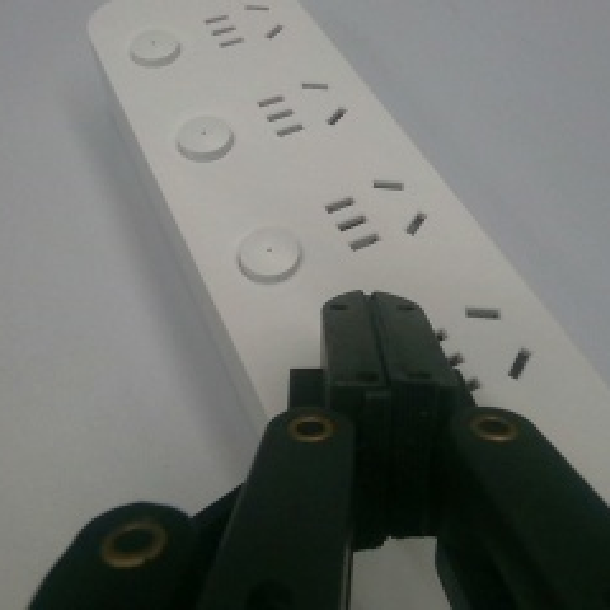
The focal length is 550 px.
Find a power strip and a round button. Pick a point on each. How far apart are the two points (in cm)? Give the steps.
Power strip: at (313, 212), depth ≈ 13.7 cm
Round button: at (268, 247), depth ≈ 12.9 cm
Difference across the image ≈ 1.4 cm
Depth difference = 13.7 − 12.9 = 0.8 cm
Total distance = √(difference across the image² + depth difference²) = √(1.4² + 0.8²) = 1.6 cm
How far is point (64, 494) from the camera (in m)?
0.132
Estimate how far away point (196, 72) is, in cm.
16.2
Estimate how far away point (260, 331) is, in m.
0.120
